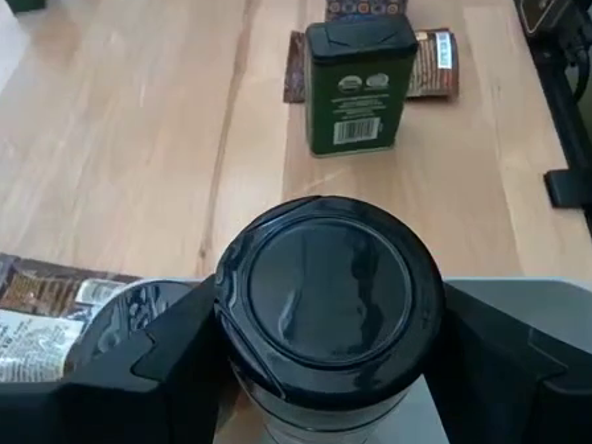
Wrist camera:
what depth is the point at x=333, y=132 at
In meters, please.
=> 0.274
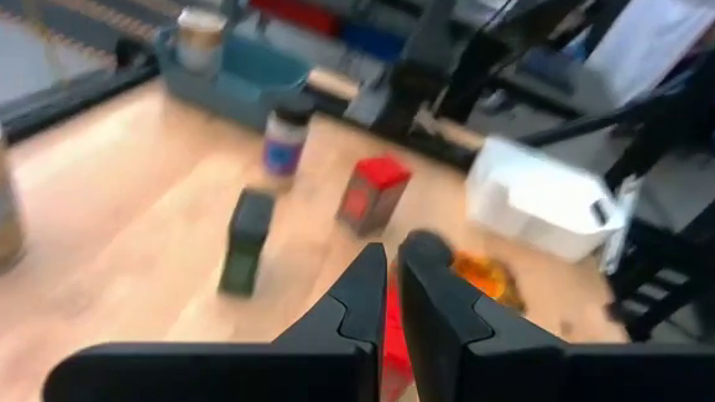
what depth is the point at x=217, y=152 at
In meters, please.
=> 0.504
